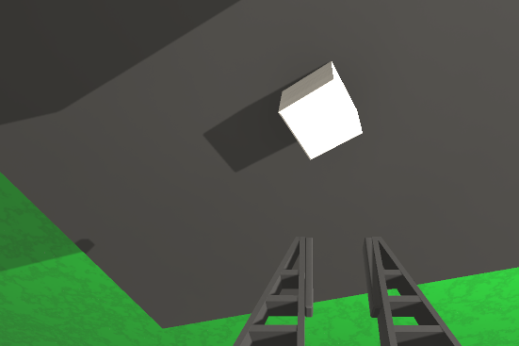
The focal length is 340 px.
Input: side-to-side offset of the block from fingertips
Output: 0.5 centimeters to the left
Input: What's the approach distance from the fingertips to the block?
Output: Roughly 8.4 centimeters
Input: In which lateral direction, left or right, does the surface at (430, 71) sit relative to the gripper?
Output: Right
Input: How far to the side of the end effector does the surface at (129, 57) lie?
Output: 11.0 centimeters to the left
